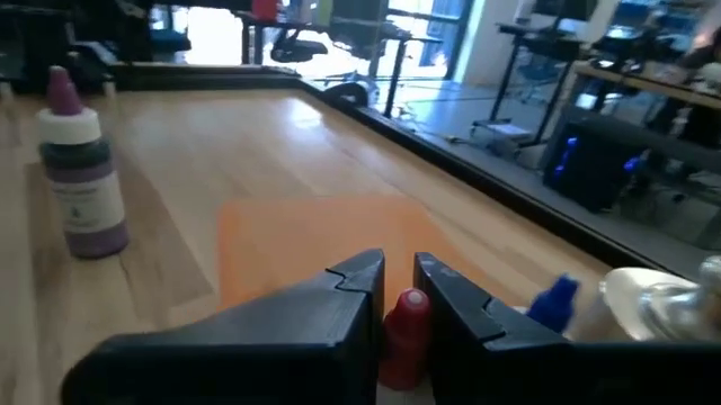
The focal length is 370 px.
[INFO] object length the bottle seen at [81, 174]: 12cm
[INFO] depth reading for the bottle seen at [81, 174]: 22cm
